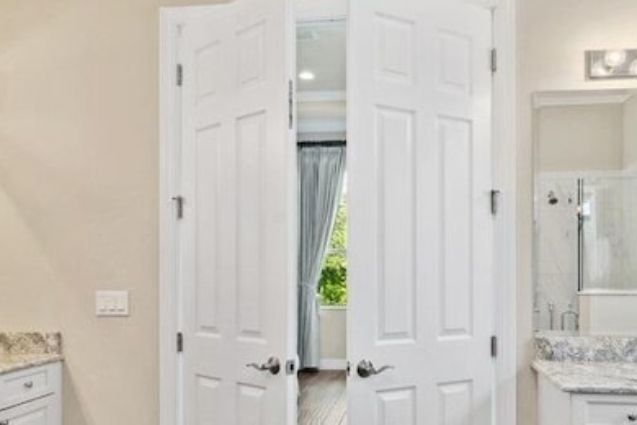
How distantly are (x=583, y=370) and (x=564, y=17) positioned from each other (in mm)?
1535

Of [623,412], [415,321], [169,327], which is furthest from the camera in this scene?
[169,327]

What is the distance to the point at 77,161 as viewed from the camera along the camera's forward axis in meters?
2.95

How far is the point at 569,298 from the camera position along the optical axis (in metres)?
2.49

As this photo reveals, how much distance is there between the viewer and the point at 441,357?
2.34 metres

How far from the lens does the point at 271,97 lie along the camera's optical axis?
7.67 feet

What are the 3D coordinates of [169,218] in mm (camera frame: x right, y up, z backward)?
(-690, -32, -2782)

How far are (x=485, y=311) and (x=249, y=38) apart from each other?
1513 mm

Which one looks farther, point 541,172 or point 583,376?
point 541,172

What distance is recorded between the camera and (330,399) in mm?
5627

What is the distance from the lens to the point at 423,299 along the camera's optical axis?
2.33 metres

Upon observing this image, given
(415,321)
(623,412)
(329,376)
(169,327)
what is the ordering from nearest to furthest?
(623,412) → (415,321) → (169,327) → (329,376)

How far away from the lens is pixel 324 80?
5.72 m

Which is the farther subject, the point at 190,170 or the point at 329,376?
the point at 329,376

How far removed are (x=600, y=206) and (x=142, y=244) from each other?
6.93 ft

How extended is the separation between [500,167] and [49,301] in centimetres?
223

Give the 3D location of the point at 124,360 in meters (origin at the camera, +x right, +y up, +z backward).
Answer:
(-0.92, -0.71, -2.82)

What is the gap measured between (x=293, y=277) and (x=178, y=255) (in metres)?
0.74

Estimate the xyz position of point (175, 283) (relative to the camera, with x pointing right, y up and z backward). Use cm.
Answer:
(-66, -34, -277)

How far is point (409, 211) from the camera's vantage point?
2.35m

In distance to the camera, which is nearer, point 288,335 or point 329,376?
point 288,335

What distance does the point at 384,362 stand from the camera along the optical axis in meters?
2.25

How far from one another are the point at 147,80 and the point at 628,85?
2.20 m
